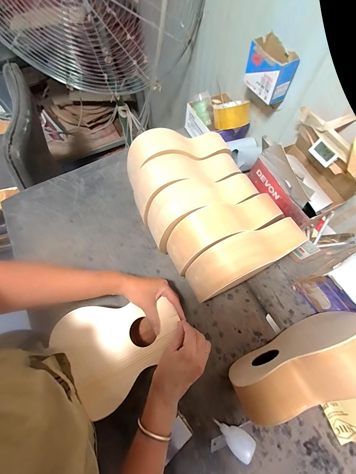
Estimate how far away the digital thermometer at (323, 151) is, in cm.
45.2
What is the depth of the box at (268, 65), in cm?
50.1
